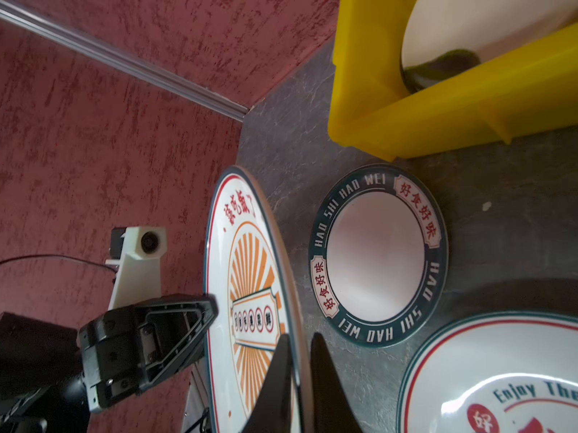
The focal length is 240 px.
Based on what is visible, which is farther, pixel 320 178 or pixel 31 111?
pixel 31 111

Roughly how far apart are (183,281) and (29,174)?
421 mm

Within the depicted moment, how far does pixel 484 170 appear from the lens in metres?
0.194

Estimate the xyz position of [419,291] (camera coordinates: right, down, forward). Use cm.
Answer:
(11.7, 6.2, 21.2)

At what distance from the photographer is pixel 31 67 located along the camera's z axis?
22.36 inches

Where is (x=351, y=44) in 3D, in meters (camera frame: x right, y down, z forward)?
(0.060, -0.151, 0.223)

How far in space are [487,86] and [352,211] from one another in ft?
0.626

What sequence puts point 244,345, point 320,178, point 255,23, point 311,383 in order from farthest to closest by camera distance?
point 255,23 > point 320,178 > point 244,345 > point 311,383

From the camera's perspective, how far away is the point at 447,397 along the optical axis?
178 mm

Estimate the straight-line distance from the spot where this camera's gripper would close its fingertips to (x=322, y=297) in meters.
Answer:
0.225

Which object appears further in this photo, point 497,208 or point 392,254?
point 392,254

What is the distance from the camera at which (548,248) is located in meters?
0.155

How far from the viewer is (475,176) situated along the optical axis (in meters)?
0.199

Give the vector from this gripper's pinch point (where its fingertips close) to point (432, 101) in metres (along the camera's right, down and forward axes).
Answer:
(0.081, -0.112, 0.044)

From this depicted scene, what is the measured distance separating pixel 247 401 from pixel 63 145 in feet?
2.380

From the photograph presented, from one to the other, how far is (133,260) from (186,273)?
539 mm

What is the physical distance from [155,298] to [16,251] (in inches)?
22.71

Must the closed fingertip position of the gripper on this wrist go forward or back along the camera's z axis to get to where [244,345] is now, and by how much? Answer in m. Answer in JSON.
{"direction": "forward", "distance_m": 0.075}

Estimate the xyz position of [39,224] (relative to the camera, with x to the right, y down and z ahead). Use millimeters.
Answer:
(-572, 18, 580)

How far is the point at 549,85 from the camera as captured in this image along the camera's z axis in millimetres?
117

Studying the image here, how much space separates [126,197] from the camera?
2.185 ft

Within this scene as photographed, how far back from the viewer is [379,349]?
247 millimetres

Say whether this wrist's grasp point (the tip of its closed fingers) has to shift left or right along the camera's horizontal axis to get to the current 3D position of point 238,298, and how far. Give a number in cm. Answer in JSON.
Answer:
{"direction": "left", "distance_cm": 4.1}

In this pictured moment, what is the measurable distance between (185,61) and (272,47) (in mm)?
251

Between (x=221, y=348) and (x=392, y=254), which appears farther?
(x=392, y=254)

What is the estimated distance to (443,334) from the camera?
17.9cm

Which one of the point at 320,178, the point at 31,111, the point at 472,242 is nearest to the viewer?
the point at 472,242
